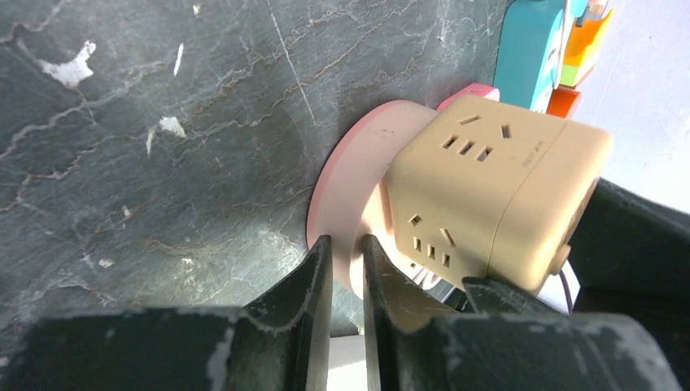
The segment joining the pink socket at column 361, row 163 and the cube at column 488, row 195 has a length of 5.3 cm.
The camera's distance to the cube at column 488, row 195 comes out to 10.9 cm.
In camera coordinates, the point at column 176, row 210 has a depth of 10.6 cm.
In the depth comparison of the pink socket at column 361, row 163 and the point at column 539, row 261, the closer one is the point at column 539, row 261.
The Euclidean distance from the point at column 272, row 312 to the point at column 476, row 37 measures 20.4 cm.
